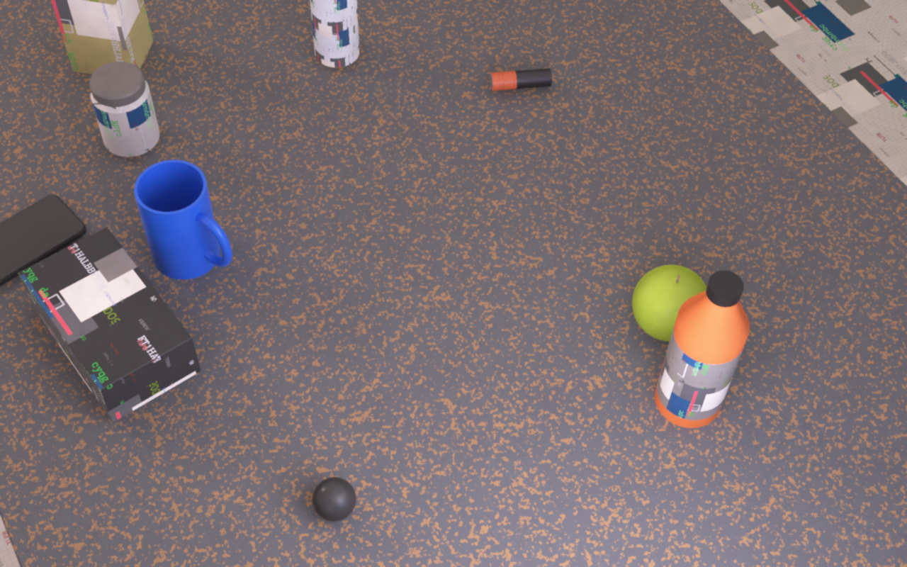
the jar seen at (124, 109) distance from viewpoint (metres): 1.33
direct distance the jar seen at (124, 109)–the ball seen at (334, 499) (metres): 0.50
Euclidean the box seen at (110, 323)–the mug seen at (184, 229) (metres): 0.12
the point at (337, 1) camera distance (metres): 1.40
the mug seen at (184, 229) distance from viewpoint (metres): 1.24
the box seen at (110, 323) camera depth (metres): 1.19
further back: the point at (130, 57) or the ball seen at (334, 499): point at (130, 57)
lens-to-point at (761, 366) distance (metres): 1.25
